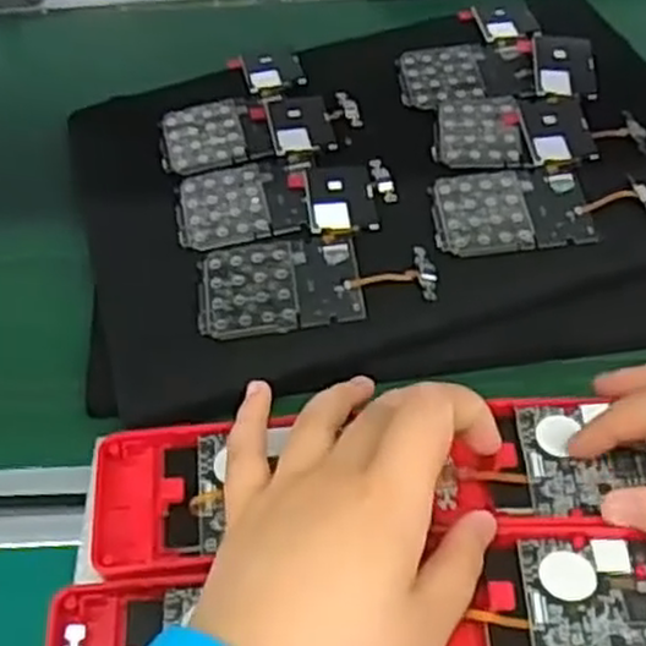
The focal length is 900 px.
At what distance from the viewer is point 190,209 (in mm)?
494

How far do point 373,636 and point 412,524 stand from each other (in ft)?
0.127

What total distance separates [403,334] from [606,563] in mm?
148

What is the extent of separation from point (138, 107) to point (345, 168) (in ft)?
0.482

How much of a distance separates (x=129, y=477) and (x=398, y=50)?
34.2cm

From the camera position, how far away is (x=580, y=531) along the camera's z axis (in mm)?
339

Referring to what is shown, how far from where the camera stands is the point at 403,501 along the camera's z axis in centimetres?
29.7

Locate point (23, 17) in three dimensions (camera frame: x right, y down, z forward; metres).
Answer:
(-0.237, -0.242, 0.715)

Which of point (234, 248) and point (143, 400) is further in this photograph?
point (234, 248)

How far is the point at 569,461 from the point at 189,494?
6.04 inches

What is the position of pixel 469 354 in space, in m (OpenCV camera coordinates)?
(0.072, 0.015, 0.442)

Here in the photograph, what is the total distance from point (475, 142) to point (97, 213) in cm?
21.5

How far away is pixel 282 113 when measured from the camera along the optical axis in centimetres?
53.8

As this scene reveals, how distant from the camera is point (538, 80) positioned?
1.742ft

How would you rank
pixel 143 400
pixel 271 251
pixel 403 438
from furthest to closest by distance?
pixel 271 251, pixel 143 400, pixel 403 438

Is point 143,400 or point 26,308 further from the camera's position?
point 26,308

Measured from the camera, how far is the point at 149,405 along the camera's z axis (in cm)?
42.2

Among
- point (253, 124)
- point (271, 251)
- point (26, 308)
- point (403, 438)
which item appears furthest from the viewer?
point (26, 308)

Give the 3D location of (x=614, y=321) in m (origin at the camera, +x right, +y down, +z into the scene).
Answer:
(0.147, -0.001, 0.450)

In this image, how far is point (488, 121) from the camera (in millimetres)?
514

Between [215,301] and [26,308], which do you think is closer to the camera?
[215,301]

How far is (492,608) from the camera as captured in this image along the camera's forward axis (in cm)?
31.3

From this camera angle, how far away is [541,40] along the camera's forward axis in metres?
0.547
